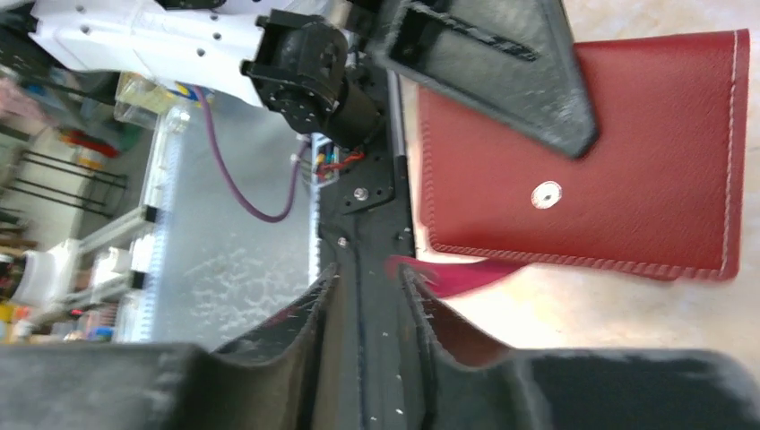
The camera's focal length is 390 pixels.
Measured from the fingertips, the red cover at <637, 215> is 0.092 metres away.
